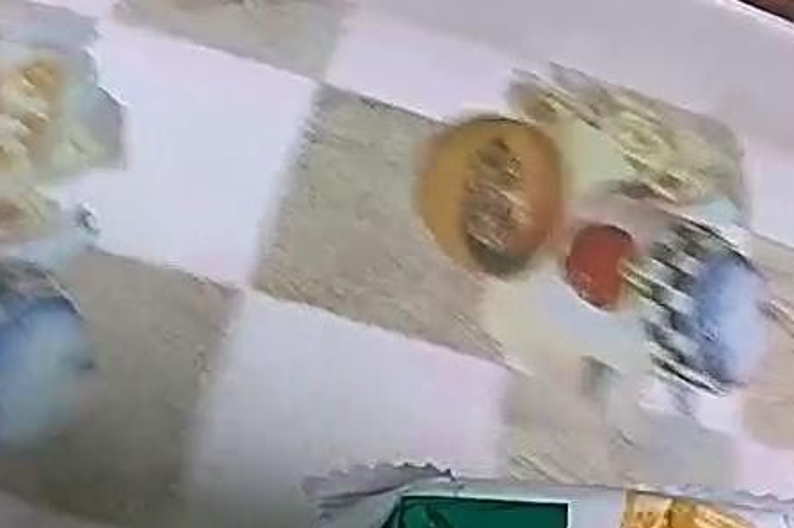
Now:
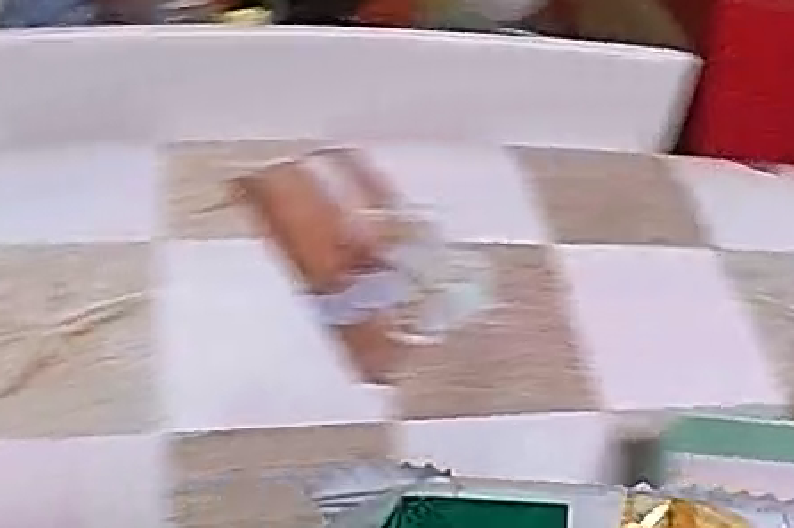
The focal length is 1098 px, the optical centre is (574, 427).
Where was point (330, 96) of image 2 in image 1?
out of view
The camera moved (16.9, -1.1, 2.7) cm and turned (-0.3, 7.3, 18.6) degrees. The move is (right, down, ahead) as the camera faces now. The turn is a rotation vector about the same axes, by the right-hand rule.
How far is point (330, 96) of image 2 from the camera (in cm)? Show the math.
Match in image 1: out of view, so can't triangulate
Estimated depth: about 37.0 cm
